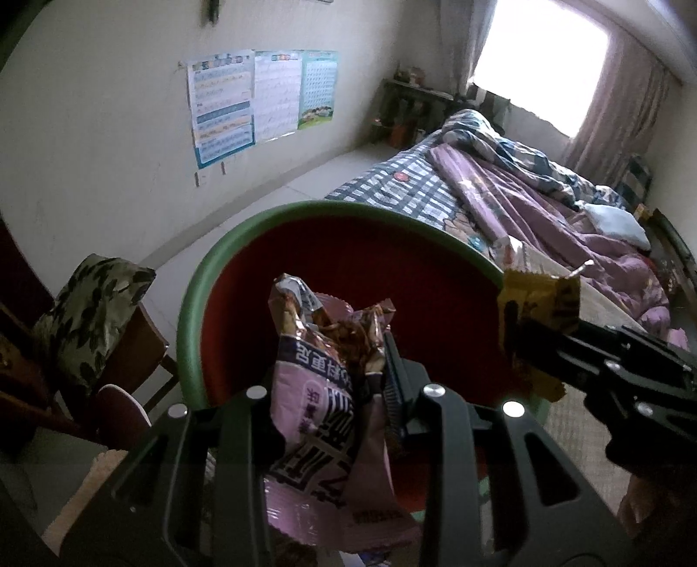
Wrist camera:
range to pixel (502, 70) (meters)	1.673
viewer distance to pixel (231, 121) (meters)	1.139
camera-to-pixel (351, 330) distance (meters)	0.115
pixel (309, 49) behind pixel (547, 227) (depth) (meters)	0.293
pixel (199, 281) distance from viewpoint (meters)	0.136
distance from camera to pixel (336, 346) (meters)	0.104
